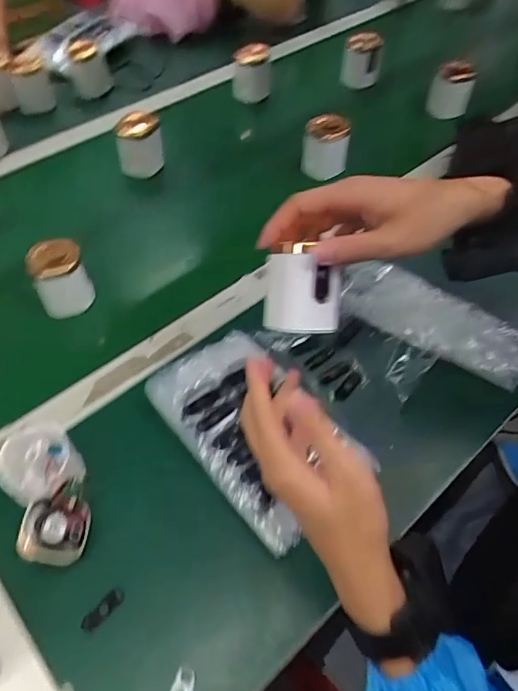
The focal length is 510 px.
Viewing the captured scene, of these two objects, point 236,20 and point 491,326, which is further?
point 236,20

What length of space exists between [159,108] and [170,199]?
0.697ft

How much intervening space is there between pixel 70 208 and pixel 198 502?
46.9 cm

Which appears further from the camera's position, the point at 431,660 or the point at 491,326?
the point at 491,326

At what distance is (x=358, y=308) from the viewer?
59.3cm

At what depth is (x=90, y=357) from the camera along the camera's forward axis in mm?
801

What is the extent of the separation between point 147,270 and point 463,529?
62.7 centimetres

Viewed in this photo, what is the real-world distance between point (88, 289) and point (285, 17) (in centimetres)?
83.1

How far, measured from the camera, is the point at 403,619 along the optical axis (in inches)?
13.34

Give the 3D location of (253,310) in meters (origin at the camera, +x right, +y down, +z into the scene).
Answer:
(-0.006, -0.043, 0.622)

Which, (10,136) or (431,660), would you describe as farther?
(10,136)

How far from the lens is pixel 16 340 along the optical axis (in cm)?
74.1

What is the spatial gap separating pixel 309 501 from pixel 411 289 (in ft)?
1.045

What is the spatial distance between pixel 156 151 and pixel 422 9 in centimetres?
75.8

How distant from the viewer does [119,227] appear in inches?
31.70

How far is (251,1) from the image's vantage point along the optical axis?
1.026 metres

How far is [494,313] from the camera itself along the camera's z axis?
1.842 feet

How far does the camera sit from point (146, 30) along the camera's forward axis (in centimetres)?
102.5

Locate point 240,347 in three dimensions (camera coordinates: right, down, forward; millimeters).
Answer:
(-20, 2, 560)

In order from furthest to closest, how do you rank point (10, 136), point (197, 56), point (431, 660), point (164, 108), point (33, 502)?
1. point (197, 56)
2. point (164, 108)
3. point (10, 136)
4. point (33, 502)
5. point (431, 660)

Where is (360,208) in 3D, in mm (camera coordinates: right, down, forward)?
(80, -107, 398)

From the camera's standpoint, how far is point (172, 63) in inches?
39.79

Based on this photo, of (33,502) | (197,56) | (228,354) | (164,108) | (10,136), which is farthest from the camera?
(197,56)
